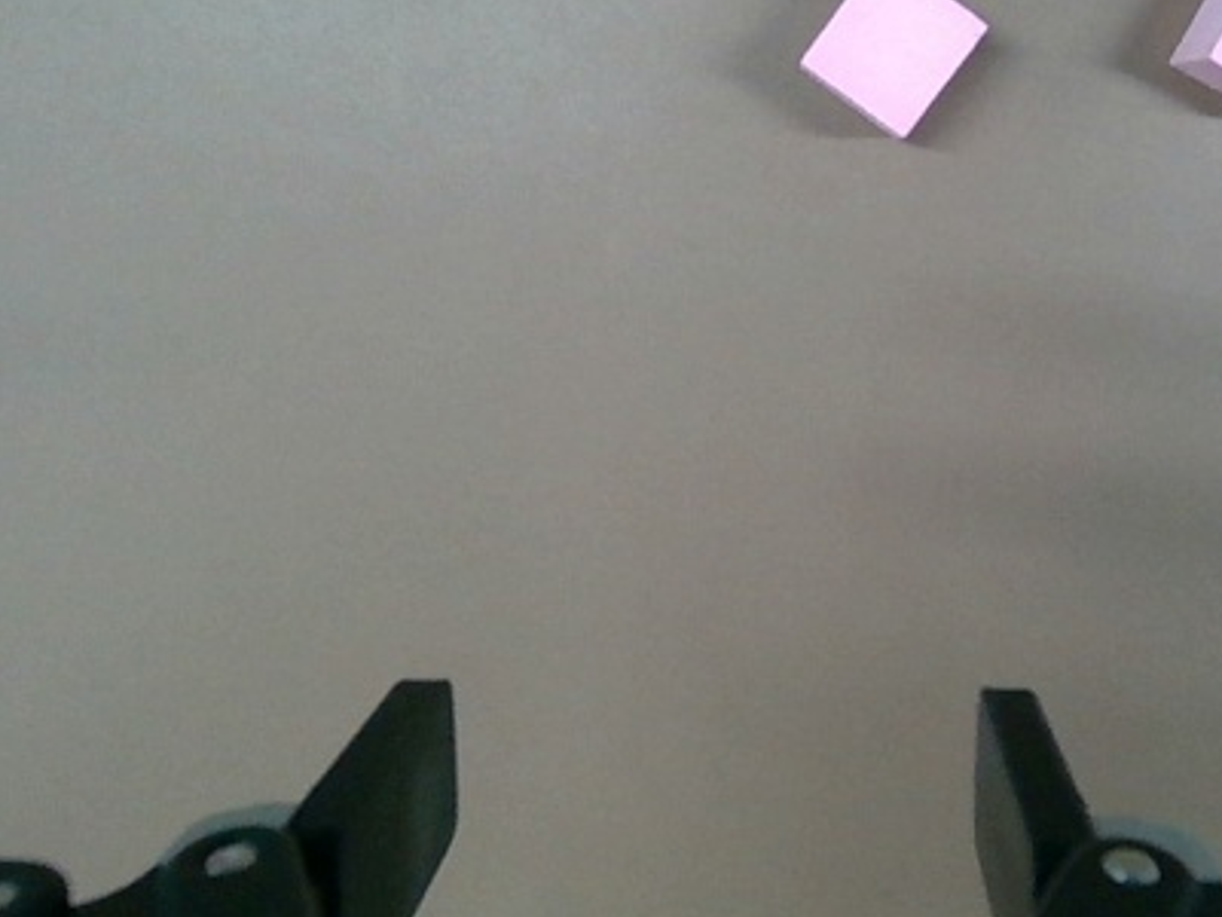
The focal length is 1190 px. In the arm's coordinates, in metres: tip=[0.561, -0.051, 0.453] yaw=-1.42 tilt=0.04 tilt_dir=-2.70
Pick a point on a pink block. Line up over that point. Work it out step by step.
Pink block: pixel (896, 38)
Spot straight below the gripper: (761, 337)
Gap right in the picture ≈ 0.066 m
Gap up in the picture ≈ 0.144 m
Picture right, in the arm's axes = (cos(yaw), sin(yaw)) = (cos(-1.42), sin(-1.42)) = (0.150, -0.989)
Picture up, in the arm's axes = (-sin(yaw), cos(yaw)) = (0.989, 0.150)
Move = gap right · picture right + gap up · picture up = 0.066 · (0.150, -0.989) + 0.144 · (0.989, 0.150) = (0.152, -0.044) m
Goal = tip + move = (0.561, -0.051) + (0.152, -0.044) = (0.713, -0.095) m
Length of the move = √(0.152² + (-0.044)²) = 0.158 m
Lined up to begin with (within 0.02 m)? 0.158 ≥ 0.02, so no
